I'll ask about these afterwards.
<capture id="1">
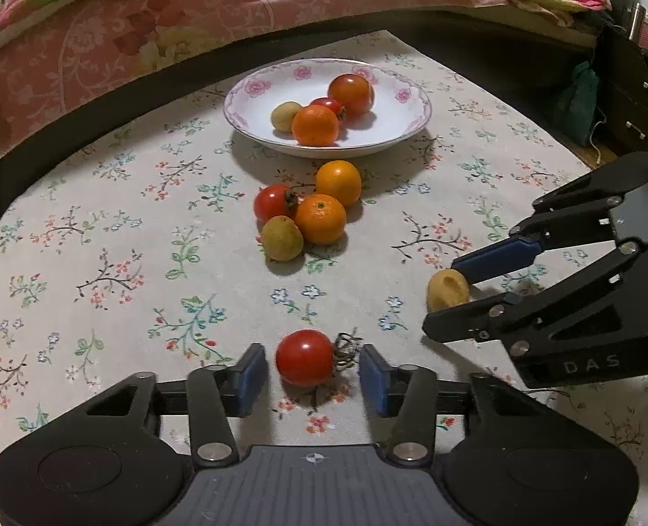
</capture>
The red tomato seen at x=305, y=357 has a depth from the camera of 141 mm.
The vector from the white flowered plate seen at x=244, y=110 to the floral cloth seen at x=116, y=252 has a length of 168 mm.
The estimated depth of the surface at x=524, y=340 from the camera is 98 mm.
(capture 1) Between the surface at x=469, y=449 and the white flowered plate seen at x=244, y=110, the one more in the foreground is the surface at x=469, y=449.
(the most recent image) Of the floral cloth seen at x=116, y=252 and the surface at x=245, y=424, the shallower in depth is the surface at x=245, y=424.
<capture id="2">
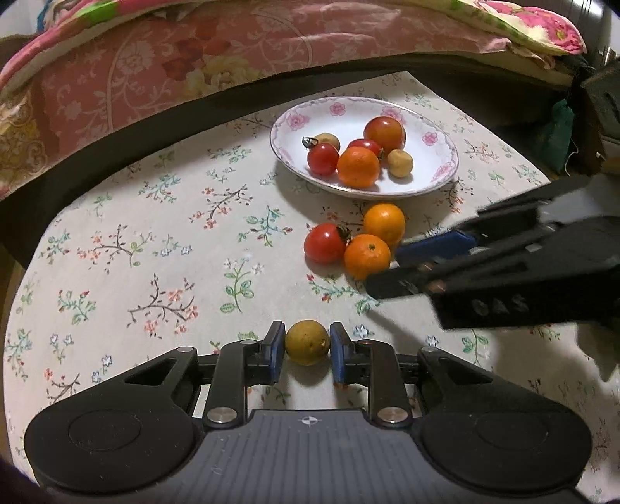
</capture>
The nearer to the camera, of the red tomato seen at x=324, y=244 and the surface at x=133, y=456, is the surface at x=133, y=456.
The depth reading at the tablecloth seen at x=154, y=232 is 224 mm.
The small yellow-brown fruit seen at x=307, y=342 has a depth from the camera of 144 mm.
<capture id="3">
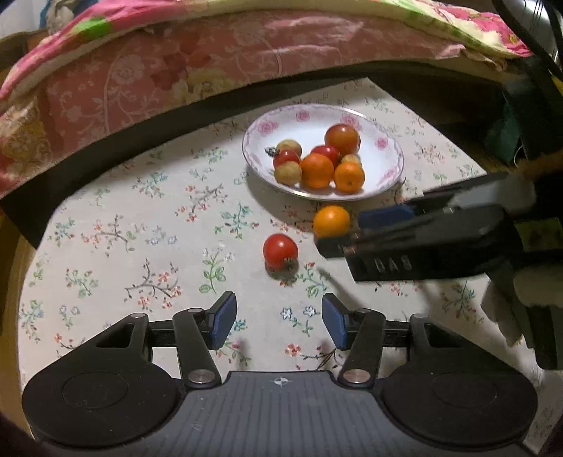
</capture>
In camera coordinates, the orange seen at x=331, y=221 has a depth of 221 mm.
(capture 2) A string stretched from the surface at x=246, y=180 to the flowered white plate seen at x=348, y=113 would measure 151 mm.
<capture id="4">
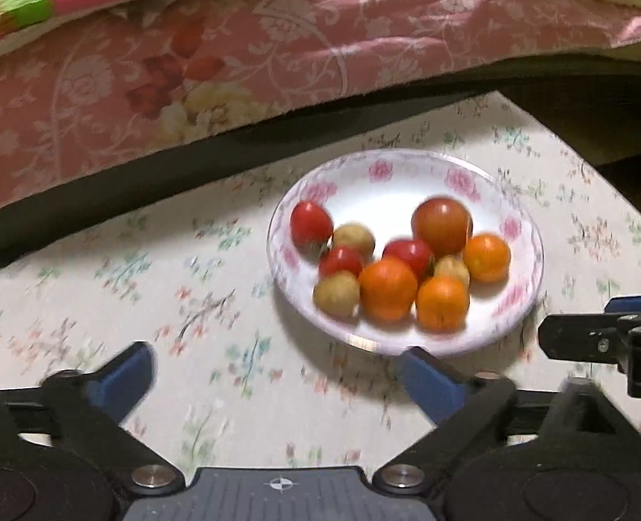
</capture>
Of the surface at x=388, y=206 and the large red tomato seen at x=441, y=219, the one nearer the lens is the large red tomato seen at x=441, y=219.
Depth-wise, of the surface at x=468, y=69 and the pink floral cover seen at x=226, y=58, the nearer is the pink floral cover seen at x=226, y=58.
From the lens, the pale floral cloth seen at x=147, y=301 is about 278 mm away.
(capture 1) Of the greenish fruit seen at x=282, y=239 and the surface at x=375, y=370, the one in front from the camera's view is the surface at x=375, y=370.
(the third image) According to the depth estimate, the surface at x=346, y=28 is 312 mm from the camera.
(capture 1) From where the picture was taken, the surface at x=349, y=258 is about 204 mm away.
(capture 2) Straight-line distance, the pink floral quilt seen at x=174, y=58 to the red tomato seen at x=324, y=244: 260 mm.
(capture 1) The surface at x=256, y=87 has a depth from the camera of 294 mm.
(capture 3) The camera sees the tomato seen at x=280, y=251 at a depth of 209 mm.
